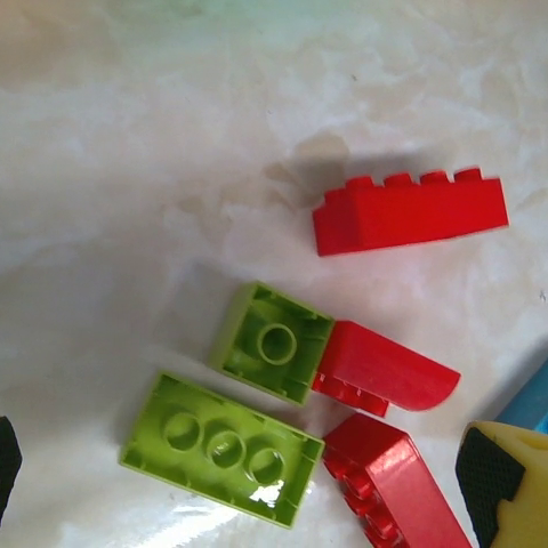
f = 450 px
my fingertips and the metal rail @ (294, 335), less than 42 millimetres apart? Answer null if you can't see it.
null
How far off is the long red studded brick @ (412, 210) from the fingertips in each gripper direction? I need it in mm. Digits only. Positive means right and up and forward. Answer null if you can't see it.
61, 25, 80
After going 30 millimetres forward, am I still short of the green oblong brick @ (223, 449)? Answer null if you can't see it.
yes
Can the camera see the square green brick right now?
yes
